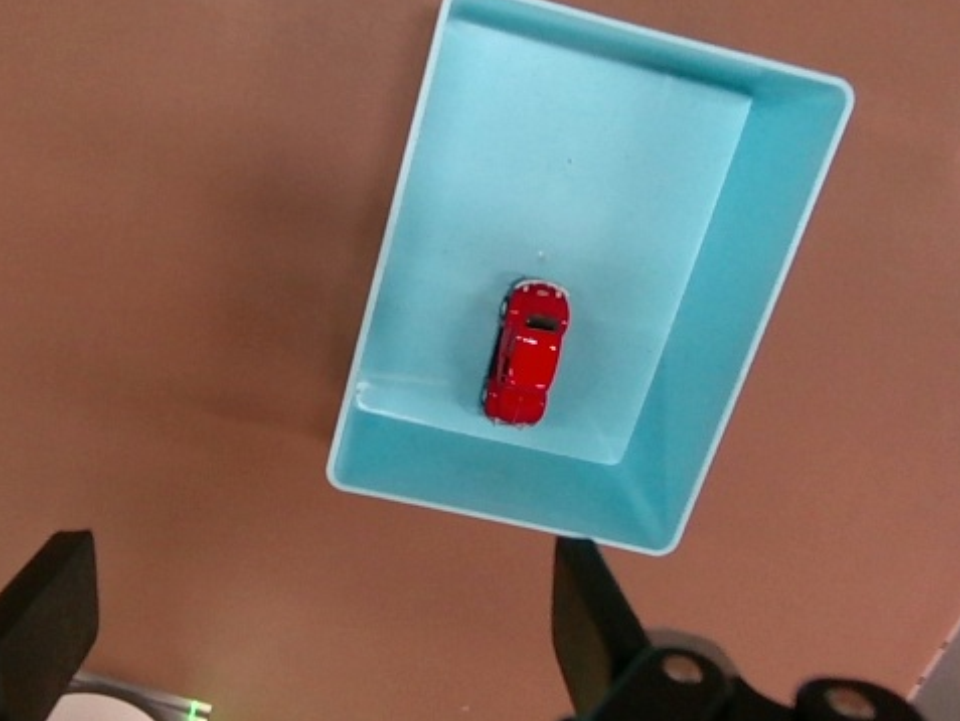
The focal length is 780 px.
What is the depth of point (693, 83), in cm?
52.7
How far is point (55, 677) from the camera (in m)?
0.13
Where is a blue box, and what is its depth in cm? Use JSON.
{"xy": [634, 168], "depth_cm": 54.3}
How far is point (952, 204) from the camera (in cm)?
55.1
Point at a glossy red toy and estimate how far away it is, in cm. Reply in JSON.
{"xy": [536, 311], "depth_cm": 53.9}
